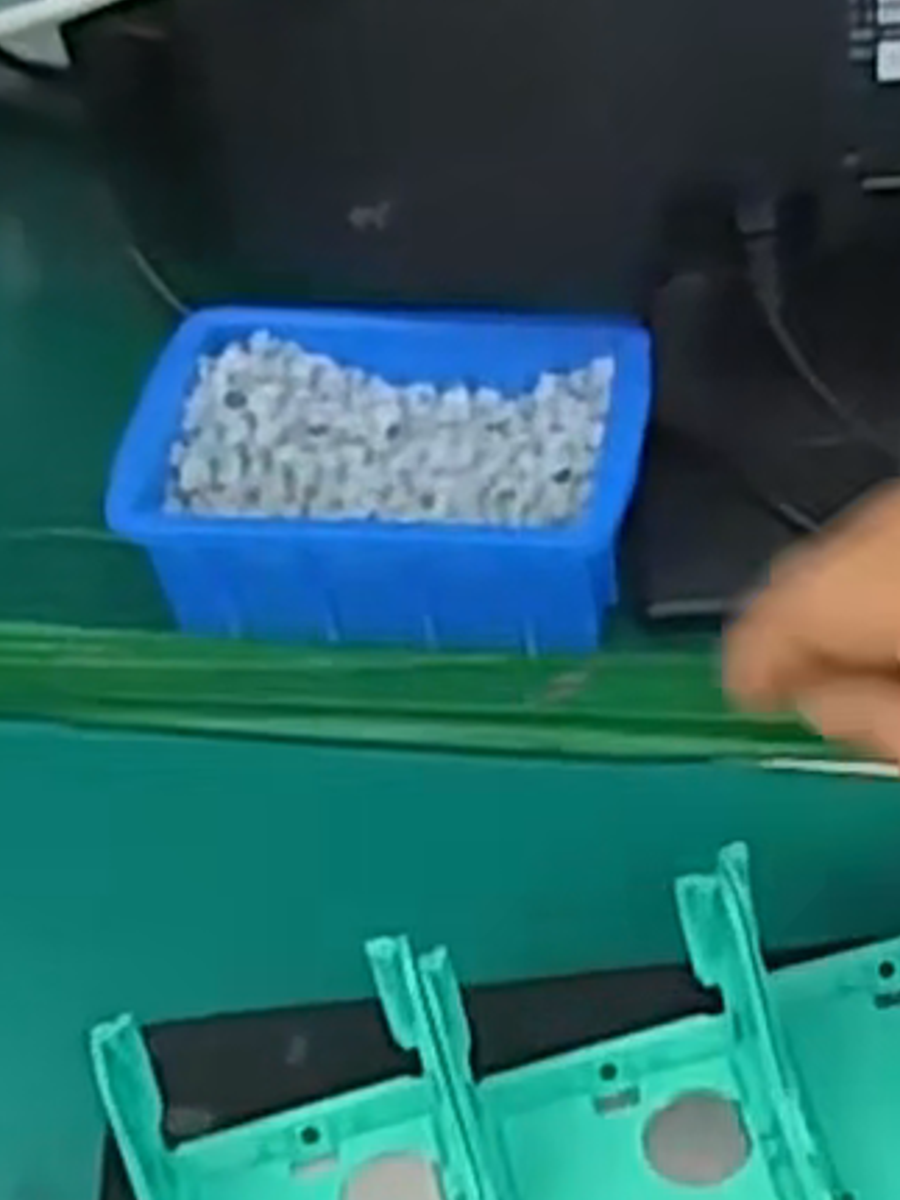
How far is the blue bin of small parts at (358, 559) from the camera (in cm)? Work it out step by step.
Edges: (111, 464), (636, 484)
Real size ≈ 16.1 cm
Apparent size = √((636 - 111)² + (484 - 464)²) = 525 px
Focal length ≈ 1930 px
Depth = focal length · real size / apparent size = 1930 · 16.1 / 525 = 59.2 cm
